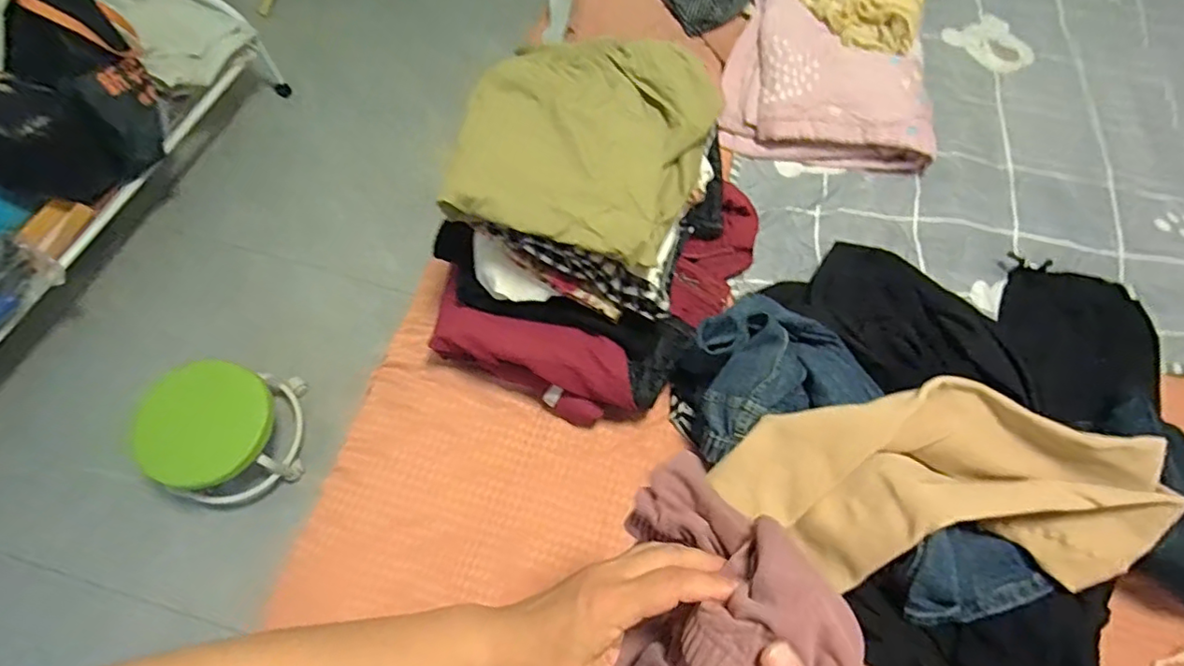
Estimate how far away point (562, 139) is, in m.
0.663
